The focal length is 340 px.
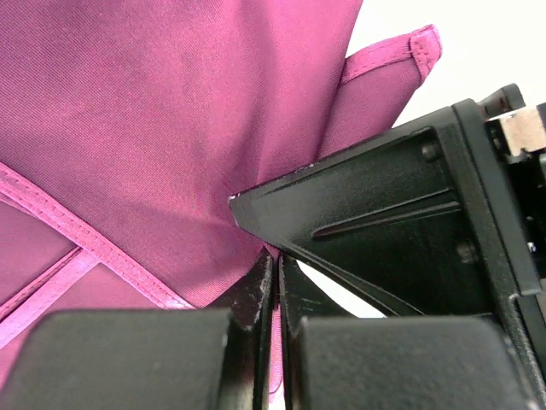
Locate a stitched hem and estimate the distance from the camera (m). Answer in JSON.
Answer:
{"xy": [77, 235], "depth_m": 0.120}

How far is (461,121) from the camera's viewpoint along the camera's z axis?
0.082m

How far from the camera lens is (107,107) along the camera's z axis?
11.2 cm

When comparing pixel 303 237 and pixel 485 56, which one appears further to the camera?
pixel 485 56

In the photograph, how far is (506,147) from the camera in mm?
77

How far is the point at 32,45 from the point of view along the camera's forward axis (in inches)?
3.80

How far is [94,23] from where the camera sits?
102 mm

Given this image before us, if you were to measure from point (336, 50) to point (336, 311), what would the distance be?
10.7cm

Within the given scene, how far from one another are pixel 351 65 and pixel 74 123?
0.109 metres

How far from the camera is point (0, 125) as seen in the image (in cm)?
10.0

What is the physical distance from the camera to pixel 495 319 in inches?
3.64

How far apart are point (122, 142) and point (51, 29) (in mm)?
38

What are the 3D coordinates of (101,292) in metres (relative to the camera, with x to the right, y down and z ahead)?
(-0.070, 0.034, 0.132)

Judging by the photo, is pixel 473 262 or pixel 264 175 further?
pixel 264 175

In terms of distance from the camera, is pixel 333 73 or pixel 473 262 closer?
pixel 473 262

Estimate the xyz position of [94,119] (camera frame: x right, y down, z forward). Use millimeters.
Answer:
(-62, -29, 112)

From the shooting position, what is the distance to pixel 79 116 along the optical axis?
109mm

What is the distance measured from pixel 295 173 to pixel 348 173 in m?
0.018
